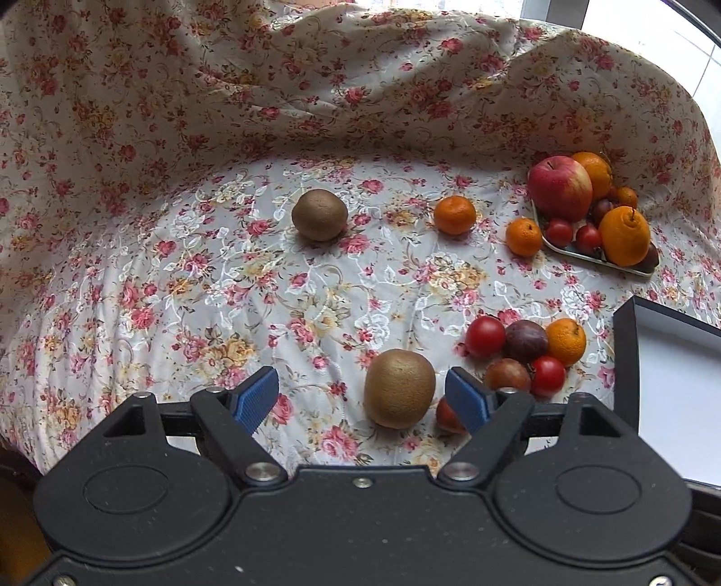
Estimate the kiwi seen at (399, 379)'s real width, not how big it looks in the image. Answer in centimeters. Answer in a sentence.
The kiwi seen at (399, 379) has a width of 4.9 centimeters.

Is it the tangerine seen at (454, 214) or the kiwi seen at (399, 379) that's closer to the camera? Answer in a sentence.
Between the kiwi seen at (399, 379) and the tangerine seen at (454, 214), the nearer to the camera turns out to be the kiwi.

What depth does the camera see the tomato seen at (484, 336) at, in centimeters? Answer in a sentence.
The tomato seen at (484, 336) sits 25.5 centimeters from the camera.

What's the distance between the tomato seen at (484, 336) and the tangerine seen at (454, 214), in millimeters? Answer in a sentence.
The tomato seen at (484, 336) and the tangerine seen at (454, 214) are 127 millimeters apart.

